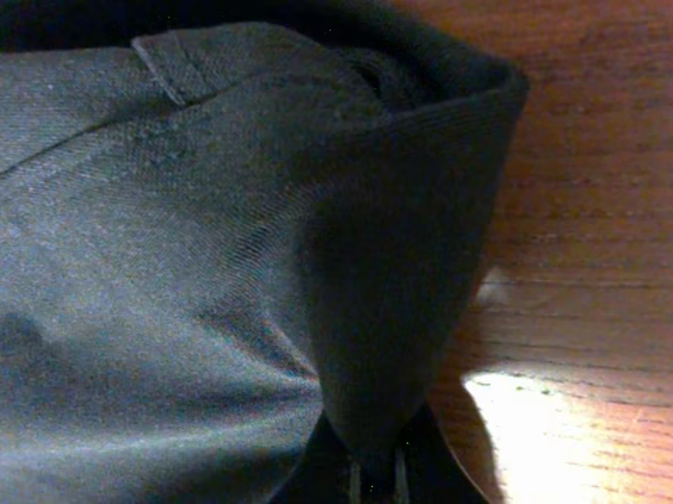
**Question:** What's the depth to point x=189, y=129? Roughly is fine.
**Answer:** 3 inches

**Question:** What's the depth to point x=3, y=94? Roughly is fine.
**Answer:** 3 inches

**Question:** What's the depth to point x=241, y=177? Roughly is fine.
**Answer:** 3 inches

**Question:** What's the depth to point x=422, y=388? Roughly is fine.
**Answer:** 3 inches

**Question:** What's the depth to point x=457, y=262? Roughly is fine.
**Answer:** 3 inches

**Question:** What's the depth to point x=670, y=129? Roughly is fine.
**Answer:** 2 inches

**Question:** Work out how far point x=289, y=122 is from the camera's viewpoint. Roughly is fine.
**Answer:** 3 inches

